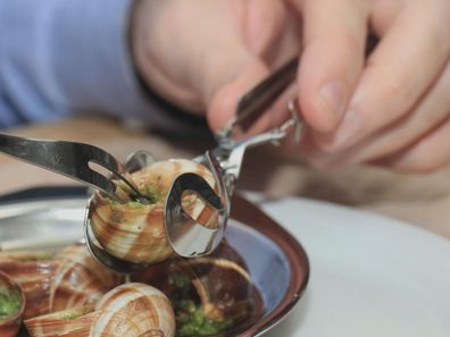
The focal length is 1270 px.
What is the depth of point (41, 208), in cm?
46.0
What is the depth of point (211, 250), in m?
0.36
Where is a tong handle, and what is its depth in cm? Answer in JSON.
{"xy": [264, 95], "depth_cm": 45.4}
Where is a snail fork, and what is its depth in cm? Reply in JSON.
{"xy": [58, 159], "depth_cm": 33.4}
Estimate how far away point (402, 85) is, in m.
0.45
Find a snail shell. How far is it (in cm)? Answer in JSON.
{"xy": [109, 336], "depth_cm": 32.9}
